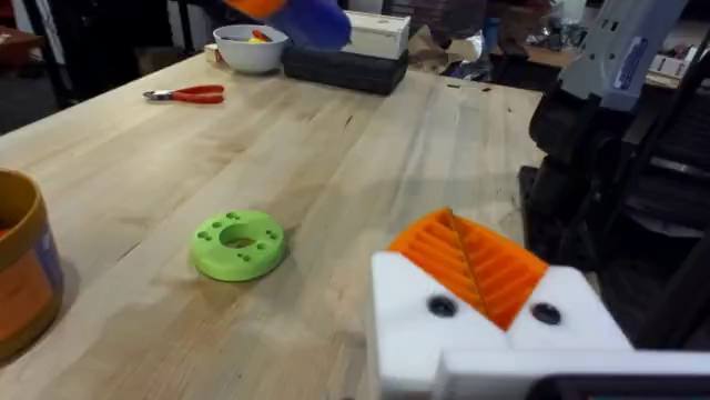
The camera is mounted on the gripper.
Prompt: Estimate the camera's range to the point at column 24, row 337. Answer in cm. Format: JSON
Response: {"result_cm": 29.6}

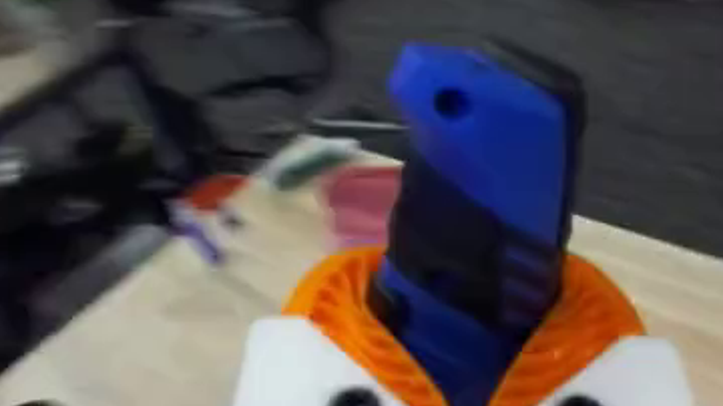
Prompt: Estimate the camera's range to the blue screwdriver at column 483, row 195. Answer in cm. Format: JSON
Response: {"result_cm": 16.0}

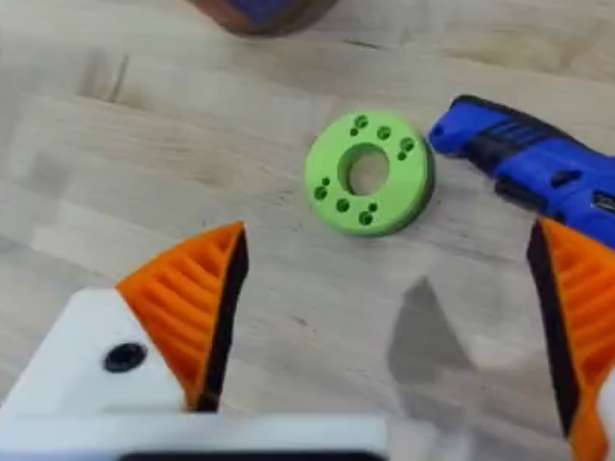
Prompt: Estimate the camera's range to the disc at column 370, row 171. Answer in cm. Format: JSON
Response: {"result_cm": 39.8}

